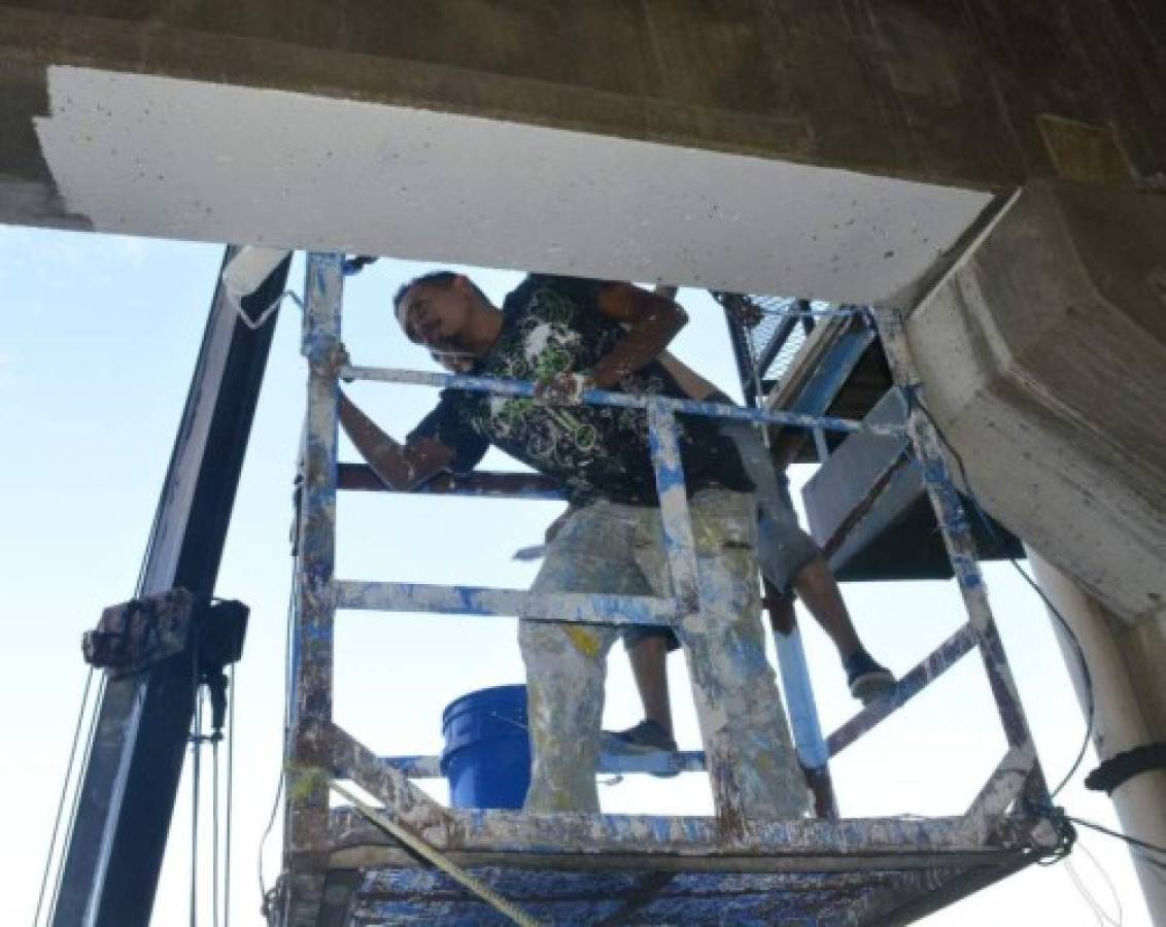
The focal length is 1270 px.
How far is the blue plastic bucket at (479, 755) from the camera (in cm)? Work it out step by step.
Edges: (484, 688), (484, 810)
Actual size ~ 36.3 cm
Size in pixels = 810 - 688 = 122 px
Depth = focal length * actual size / size in pixels = 1270 * 36.3 / 122 = 377.9 cm
